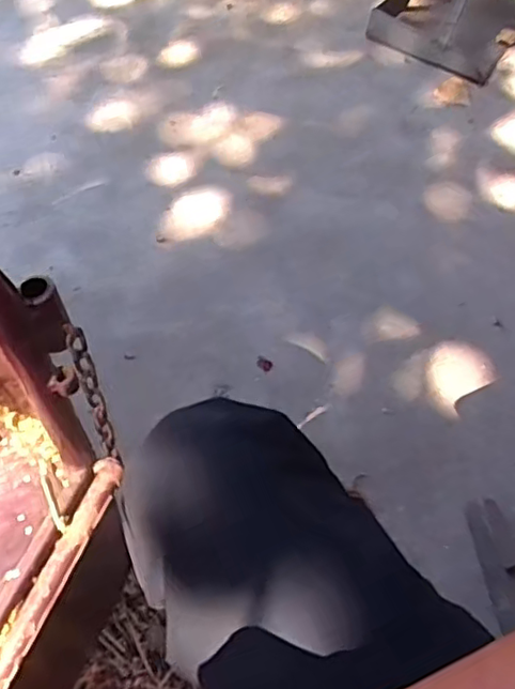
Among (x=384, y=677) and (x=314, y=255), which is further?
(x=314, y=255)

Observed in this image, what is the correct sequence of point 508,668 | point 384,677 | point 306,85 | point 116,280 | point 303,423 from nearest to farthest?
1. point 508,668
2. point 384,677
3. point 303,423
4. point 116,280
5. point 306,85

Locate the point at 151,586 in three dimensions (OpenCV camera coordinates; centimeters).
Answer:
(-6.9, 15.5, 43.3)

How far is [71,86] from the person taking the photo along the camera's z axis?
1250mm

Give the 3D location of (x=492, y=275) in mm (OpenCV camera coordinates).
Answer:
(373, -112, 1052)

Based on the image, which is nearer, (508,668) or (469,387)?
(508,668)

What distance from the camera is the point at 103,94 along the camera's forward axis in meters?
1.24

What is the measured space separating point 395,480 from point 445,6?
993mm

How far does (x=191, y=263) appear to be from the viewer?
1.02 meters

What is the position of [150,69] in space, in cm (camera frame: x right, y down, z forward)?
(-22.1, -56.6, 129.1)

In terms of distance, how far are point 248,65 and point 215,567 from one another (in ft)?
3.81

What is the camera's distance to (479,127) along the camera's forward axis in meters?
1.26

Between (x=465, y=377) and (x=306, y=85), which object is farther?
(x=306, y=85)

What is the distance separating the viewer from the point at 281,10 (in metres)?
1.39

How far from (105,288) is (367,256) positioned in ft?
1.43

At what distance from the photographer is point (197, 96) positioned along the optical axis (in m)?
1.26

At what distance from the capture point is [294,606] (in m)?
0.40

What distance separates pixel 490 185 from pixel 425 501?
1.993 feet

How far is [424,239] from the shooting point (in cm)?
106.5

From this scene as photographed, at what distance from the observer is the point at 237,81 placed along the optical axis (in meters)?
1.30

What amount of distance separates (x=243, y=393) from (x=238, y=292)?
16.4cm

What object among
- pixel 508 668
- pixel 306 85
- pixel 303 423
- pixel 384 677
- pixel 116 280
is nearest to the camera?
pixel 508 668

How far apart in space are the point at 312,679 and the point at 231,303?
0.66 metres
